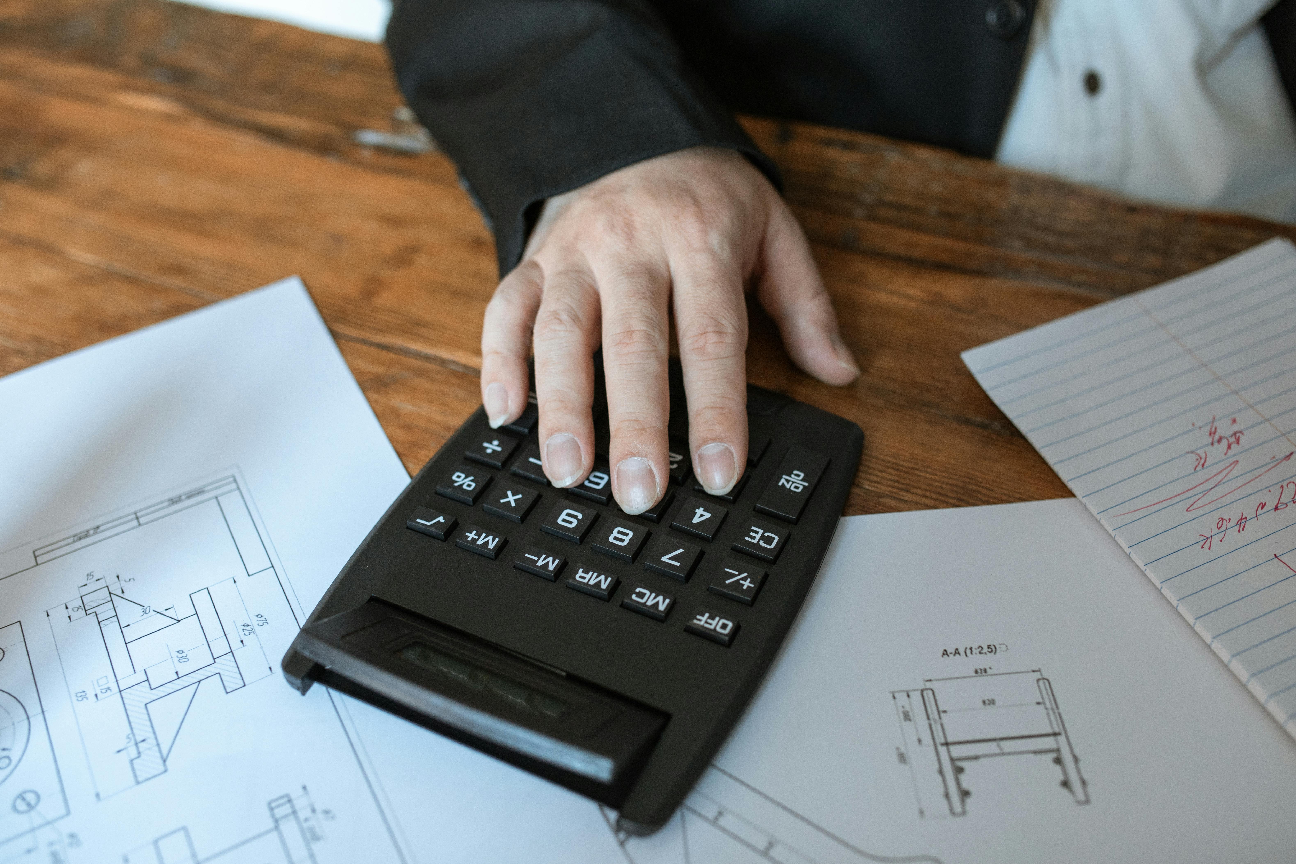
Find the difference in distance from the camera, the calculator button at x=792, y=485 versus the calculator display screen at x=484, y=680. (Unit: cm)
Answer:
4.7
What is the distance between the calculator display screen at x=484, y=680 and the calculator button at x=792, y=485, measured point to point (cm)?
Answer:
10.8
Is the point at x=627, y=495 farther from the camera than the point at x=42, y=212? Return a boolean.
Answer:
False
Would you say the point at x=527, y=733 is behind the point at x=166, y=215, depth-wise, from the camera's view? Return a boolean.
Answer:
False
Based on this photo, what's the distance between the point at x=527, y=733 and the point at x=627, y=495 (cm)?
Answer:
8.1
